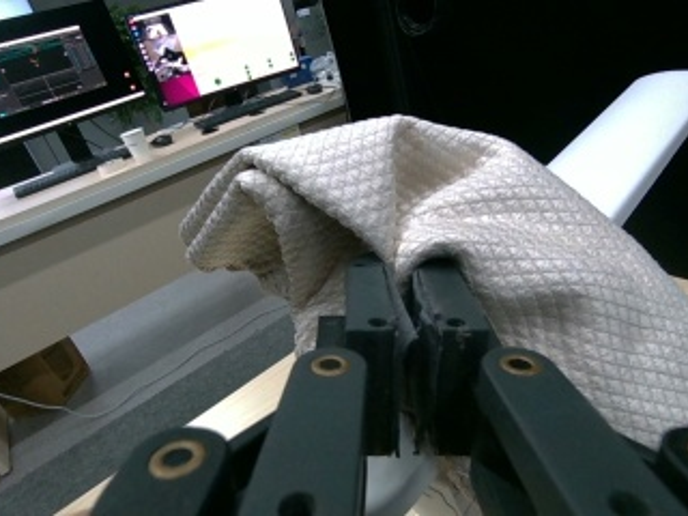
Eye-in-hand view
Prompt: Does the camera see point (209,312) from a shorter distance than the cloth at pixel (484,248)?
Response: no

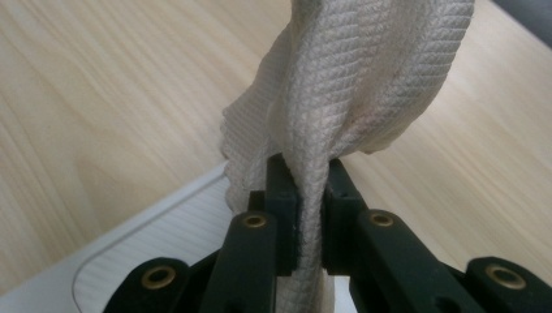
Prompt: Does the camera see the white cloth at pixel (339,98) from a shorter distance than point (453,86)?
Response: yes

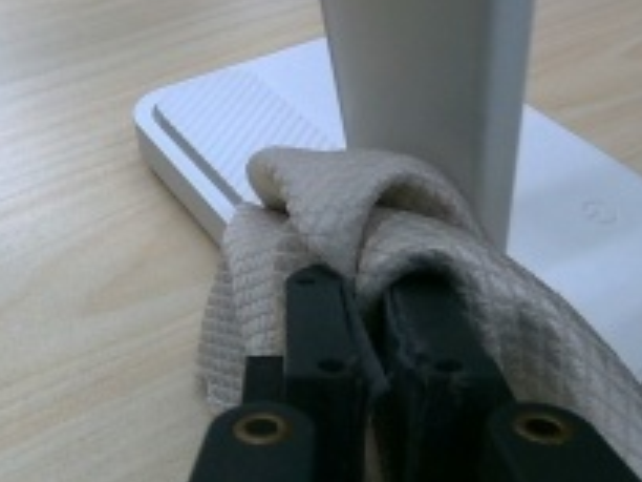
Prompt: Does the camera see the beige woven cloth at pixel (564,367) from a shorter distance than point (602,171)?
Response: yes

